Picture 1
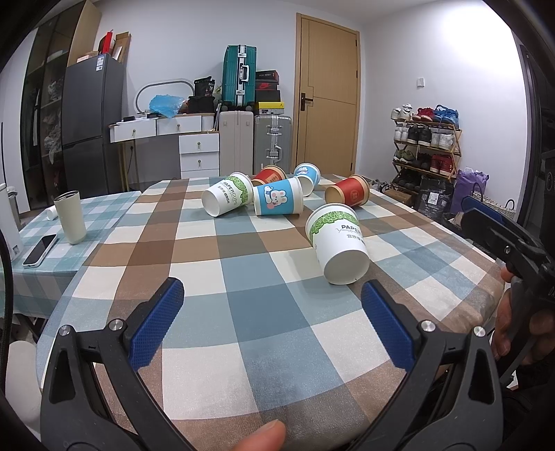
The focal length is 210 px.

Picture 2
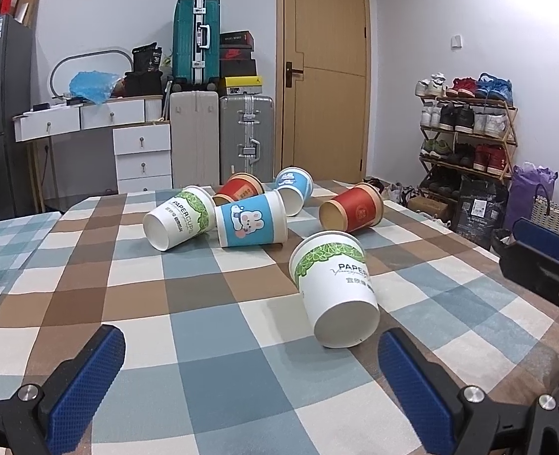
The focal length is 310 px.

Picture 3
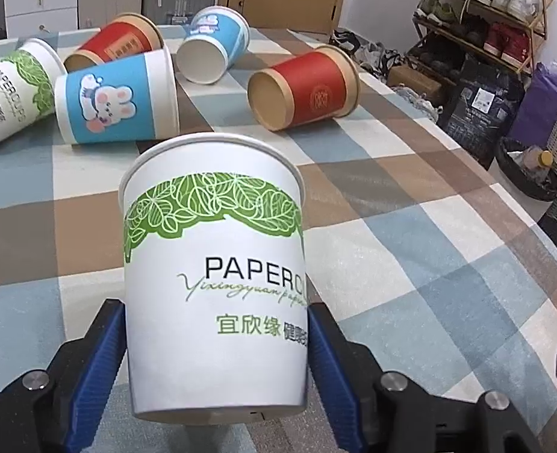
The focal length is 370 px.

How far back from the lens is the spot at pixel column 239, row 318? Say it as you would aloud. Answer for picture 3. nine centimetres
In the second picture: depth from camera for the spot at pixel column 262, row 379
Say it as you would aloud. twenty centimetres
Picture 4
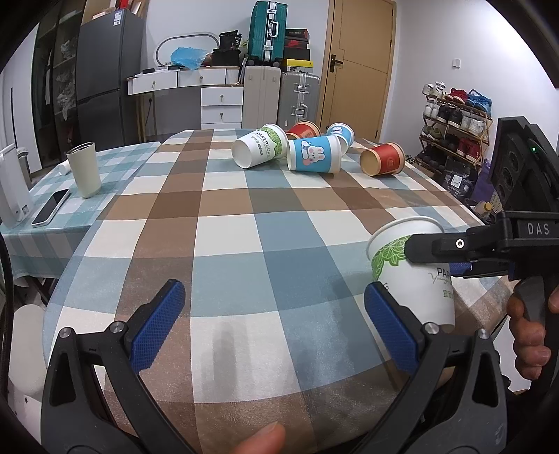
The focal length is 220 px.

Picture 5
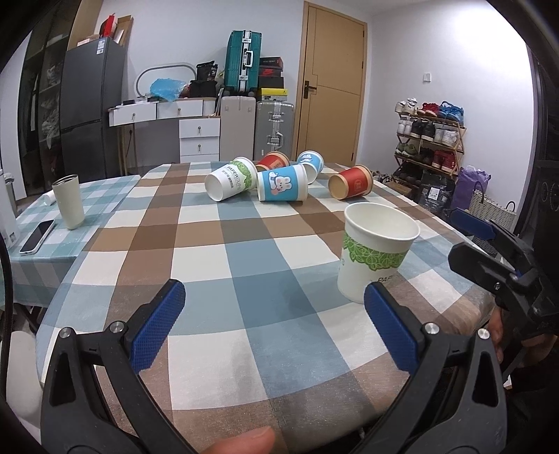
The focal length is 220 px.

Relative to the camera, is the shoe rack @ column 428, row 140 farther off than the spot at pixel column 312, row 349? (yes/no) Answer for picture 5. yes
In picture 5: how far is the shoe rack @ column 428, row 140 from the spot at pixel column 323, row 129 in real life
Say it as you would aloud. one hundred thirty-five centimetres
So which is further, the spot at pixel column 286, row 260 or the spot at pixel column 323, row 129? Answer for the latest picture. the spot at pixel column 323, row 129
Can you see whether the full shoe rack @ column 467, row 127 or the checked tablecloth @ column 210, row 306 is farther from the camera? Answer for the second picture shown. the full shoe rack
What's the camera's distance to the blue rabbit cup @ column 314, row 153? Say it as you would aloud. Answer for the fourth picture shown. thirty-four centimetres
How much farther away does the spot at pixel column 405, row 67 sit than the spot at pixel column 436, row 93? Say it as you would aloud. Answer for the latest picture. twenty-six centimetres
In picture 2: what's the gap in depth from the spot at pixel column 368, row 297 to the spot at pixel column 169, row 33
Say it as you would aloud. one hundred fifty-nine centimetres
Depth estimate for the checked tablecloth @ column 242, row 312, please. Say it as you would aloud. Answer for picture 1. nineteen centimetres
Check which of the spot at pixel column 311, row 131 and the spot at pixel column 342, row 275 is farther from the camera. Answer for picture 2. the spot at pixel column 311, row 131
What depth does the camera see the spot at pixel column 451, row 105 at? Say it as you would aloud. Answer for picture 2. one hundred sixty-two centimetres
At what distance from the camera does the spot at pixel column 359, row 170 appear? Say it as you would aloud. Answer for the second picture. two hundred eighty-eight centimetres
